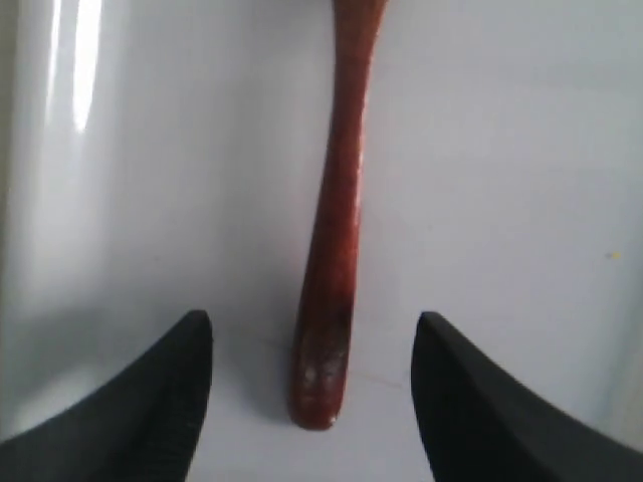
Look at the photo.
[request] Move the jaws to point at the wooden spoon at column 325, row 318: how far each way (centimeters)? Positive means right and up.
[reply] (0.2, 0.2)
